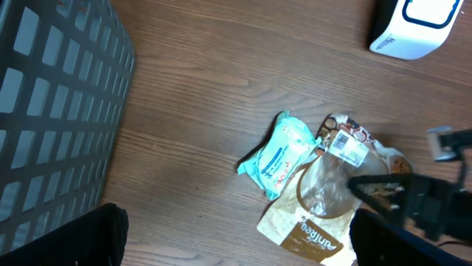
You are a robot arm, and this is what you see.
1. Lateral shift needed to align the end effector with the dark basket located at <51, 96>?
left by 0.141 meters
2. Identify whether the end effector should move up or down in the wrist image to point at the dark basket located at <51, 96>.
up
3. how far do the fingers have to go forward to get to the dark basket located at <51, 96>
0.104 meters
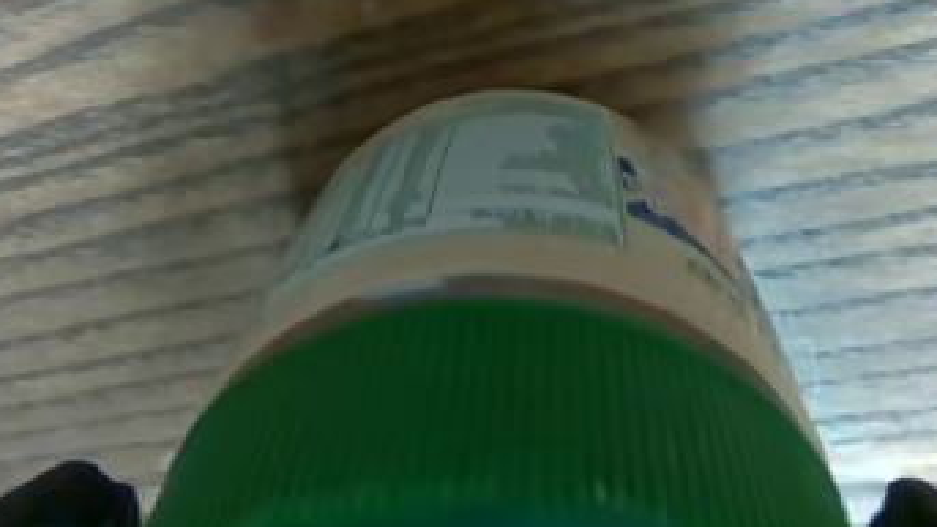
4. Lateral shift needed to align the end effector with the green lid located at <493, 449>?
right by 0.001 meters
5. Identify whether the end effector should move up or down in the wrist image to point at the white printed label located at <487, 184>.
up
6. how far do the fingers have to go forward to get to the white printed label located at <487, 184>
0.017 meters
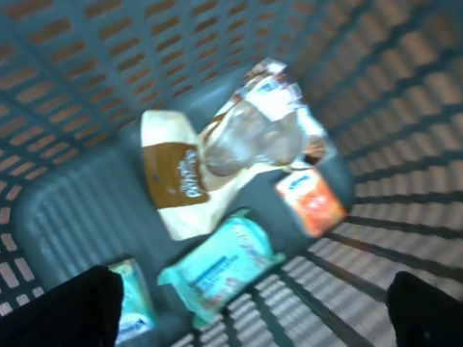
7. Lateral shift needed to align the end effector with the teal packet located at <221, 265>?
left by 0.034 meters
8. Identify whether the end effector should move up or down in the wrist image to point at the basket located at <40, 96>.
up
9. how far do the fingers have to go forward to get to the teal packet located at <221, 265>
0.190 meters
